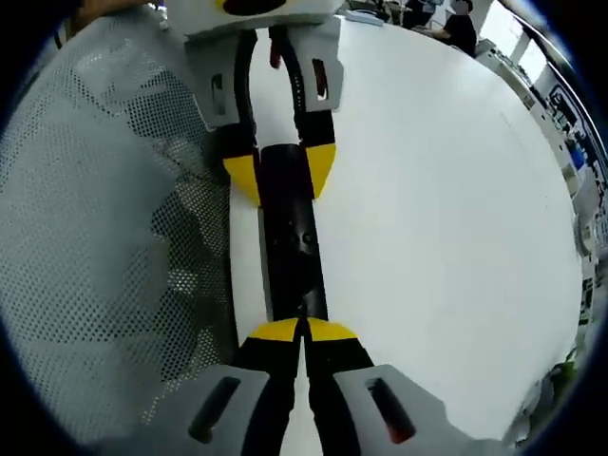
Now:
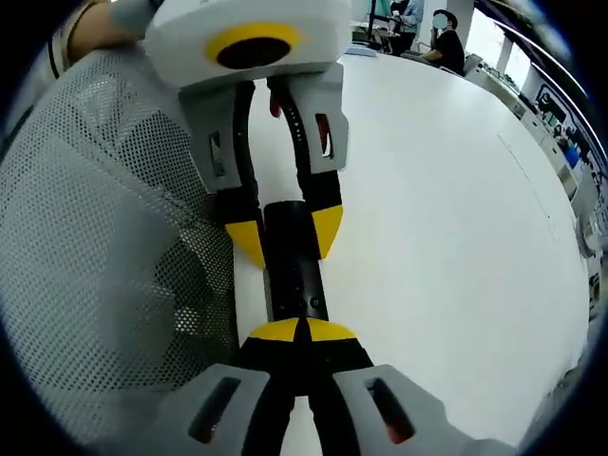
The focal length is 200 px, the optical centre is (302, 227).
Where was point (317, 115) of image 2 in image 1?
[314, 60]
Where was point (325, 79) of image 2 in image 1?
[323, 30]
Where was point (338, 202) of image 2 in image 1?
[331, 141]
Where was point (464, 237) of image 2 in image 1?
[458, 197]
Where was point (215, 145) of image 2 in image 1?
[216, 88]
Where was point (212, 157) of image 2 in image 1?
[213, 98]
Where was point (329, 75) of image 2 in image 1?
[326, 27]
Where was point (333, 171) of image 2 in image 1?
[327, 111]
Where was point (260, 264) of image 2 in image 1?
[255, 200]
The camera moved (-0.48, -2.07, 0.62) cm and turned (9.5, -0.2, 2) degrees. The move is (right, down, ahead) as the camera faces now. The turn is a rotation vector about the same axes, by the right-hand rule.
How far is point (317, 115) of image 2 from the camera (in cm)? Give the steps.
In image 1: (314, 60)
Lens distortion: too large to triangulate
Estimated depth ~ 10.1 cm
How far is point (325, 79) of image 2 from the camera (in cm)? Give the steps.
In image 1: (323, 30)
Lens distortion: too large to triangulate
Estimated depth ~ 8.7 cm
